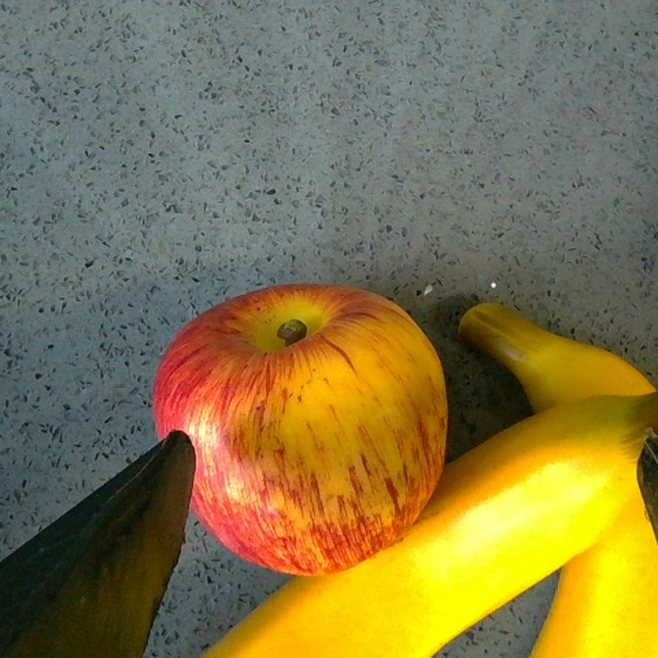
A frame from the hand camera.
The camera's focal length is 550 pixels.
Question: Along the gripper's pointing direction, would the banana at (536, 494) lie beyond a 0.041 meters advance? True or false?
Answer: false

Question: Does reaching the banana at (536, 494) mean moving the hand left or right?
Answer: right

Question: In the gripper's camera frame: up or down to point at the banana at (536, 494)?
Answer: down

